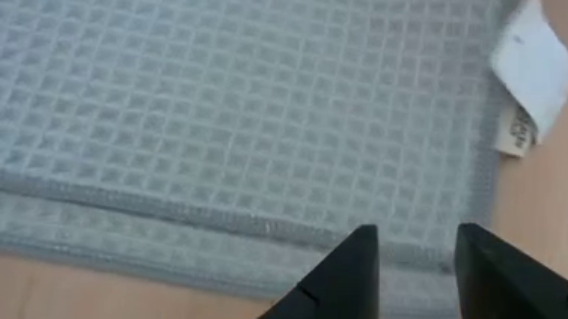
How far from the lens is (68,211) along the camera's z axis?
17.1 centimetres

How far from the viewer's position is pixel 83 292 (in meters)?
0.164

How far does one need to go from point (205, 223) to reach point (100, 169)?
3.9 cm

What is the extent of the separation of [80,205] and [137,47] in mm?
59

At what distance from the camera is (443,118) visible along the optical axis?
0.181 meters

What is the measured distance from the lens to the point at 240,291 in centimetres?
16.4

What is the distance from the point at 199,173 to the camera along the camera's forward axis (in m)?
0.174

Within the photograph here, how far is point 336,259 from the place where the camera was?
8.3cm

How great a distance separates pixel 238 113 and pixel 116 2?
0.201 ft

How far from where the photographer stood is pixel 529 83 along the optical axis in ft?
0.605

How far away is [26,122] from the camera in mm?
178

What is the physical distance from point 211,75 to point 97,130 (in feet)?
0.140

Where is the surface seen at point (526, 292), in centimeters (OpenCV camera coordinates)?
(3.5, 1.9, 6.5)

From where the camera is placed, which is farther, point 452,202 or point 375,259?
point 452,202

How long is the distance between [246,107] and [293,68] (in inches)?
0.91

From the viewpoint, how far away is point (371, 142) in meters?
0.178

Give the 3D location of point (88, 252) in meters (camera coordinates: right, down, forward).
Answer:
(-0.061, 0.030, 0.167)

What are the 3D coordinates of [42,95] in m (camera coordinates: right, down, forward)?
(-0.080, -0.022, 0.181)

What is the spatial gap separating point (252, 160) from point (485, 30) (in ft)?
0.356

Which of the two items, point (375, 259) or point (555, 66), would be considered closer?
point (375, 259)

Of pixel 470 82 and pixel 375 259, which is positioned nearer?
pixel 375 259
